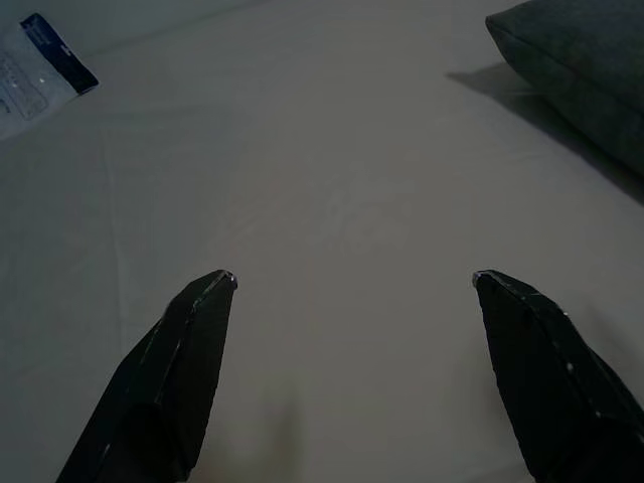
Operator: Check which of the point at (539, 169) and the point at (196, 394) is farther from the camera.
Robot: In this photo, of the point at (539, 169) and the point at (196, 394), the more distant one is the point at (539, 169).
Operator: Which one's nearer, the point at (550, 317) or the point at (316, 168)?
Robot: Between the point at (316, 168) and the point at (550, 317), the nearer to the camera turns out to be the point at (550, 317).
Operator: Work out which of the point at (394, 225) and the point at (529, 337) is closer to the camera.
Robot: The point at (394, 225) and the point at (529, 337) differ in depth, and the closer of them is the point at (529, 337).
